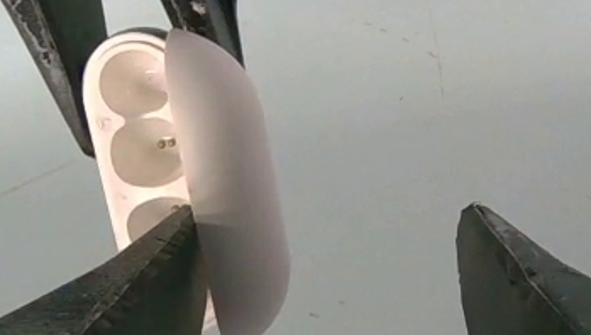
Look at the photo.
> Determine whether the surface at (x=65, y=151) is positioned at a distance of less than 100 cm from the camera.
yes
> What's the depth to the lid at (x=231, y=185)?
13.6 cm
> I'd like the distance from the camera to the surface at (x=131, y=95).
14.9 cm
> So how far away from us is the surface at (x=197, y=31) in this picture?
14.9 cm
